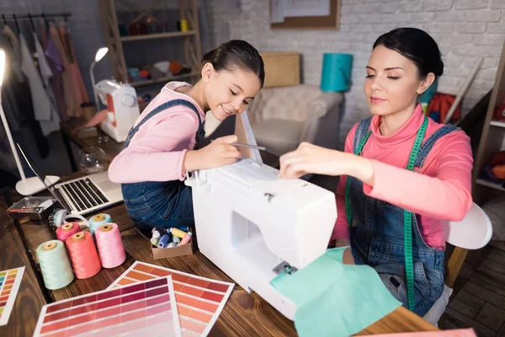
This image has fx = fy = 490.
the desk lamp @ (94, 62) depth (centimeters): 241
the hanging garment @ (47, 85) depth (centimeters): 326
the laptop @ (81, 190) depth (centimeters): 178
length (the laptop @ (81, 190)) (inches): 16
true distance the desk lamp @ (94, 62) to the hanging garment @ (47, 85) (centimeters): 102
